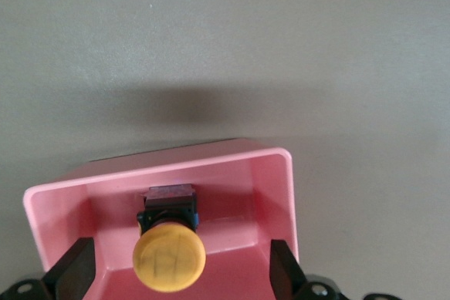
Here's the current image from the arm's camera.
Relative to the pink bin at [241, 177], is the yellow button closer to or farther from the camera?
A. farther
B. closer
B
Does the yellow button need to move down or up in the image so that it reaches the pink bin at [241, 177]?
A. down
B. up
B
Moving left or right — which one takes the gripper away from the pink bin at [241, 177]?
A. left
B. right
A
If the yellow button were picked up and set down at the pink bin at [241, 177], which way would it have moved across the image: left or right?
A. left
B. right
B
